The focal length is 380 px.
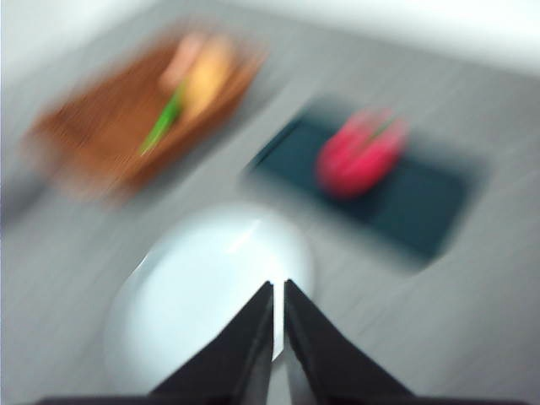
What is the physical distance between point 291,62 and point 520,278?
488mm

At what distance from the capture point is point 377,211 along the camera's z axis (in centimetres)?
45.1

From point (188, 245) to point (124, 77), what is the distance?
308 mm

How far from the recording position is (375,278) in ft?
1.317

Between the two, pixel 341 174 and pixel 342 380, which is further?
pixel 341 174

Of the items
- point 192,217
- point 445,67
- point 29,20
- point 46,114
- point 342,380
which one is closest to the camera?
point 342,380

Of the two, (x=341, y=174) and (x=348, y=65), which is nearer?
(x=341, y=174)

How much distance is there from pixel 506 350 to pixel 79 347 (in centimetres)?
40.5

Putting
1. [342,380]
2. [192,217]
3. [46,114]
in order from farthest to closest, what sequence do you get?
[46,114]
[192,217]
[342,380]

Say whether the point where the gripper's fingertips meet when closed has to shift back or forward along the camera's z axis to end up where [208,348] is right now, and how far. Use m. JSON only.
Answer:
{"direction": "back", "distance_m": 0.041}

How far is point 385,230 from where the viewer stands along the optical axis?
0.433 m

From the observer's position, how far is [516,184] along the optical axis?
469 millimetres

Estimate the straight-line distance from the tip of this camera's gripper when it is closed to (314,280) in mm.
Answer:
291

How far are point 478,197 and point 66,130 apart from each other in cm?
55.8

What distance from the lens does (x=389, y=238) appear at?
425mm

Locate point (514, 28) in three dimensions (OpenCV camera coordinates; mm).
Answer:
(386, -282, 618)

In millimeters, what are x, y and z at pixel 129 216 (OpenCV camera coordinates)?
(-186, 19, 481)

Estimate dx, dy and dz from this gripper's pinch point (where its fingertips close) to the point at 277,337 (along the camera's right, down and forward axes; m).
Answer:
(-0.001, 0.100, 0.239)

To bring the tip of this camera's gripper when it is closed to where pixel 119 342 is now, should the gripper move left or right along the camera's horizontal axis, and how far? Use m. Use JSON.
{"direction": "left", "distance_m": 0.150}

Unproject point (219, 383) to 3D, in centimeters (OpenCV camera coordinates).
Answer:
(-1.0, 3.3, 7.0)

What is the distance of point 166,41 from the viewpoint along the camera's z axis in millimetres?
607

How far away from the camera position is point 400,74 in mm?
632

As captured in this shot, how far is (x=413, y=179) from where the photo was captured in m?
0.480

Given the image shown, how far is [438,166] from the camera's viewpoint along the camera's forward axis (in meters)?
0.492

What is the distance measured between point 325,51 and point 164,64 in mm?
284

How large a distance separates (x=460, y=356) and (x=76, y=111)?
1.851 feet
